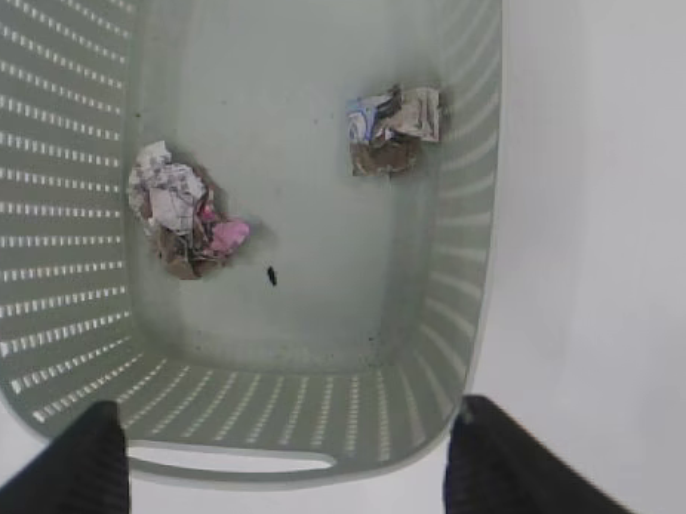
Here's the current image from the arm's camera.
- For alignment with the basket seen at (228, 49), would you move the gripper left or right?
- left
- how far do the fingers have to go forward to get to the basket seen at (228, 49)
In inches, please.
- About 8.7 in, forward only.
